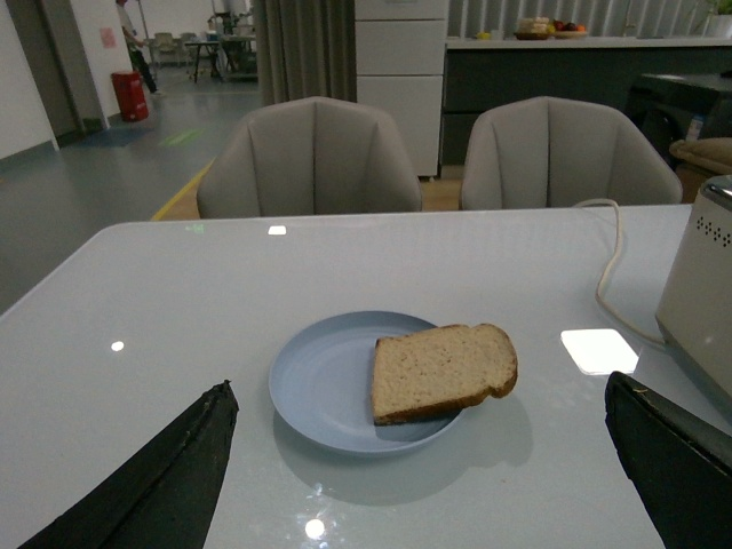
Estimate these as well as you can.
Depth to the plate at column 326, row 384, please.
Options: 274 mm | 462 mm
462 mm

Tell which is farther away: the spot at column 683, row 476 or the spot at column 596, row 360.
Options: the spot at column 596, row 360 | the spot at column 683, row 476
the spot at column 596, row 360

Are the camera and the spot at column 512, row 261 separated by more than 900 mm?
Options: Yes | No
No

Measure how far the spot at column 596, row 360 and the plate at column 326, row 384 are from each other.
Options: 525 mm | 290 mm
290 mm

